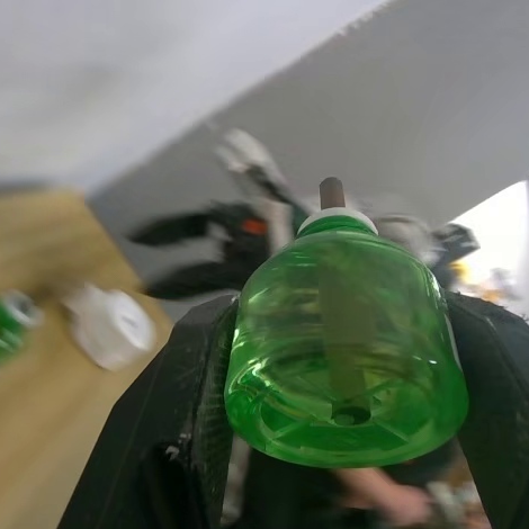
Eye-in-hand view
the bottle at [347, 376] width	4.9 centimeters
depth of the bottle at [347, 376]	7.3 centimeters
